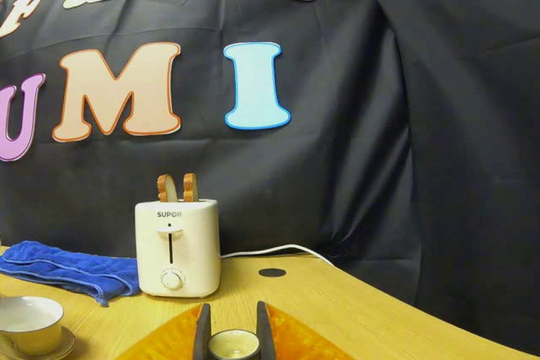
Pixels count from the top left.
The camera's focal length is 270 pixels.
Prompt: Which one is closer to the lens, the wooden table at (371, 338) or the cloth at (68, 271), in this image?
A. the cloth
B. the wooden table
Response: B.

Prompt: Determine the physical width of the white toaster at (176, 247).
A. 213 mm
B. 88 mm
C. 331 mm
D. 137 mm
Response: D.

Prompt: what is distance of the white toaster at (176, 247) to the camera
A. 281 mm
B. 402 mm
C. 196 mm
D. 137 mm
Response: B.

